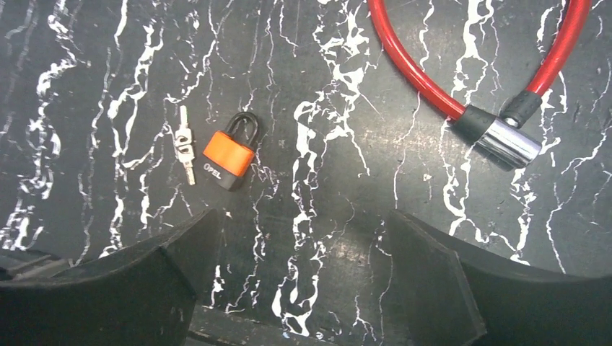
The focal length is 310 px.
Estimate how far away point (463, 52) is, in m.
0.26
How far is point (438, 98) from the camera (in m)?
0.25
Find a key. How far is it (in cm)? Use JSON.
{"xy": [183, 140], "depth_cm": 32.1}
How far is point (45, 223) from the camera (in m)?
0.36
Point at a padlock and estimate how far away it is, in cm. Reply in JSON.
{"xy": [228, 155], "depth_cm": 28.5}
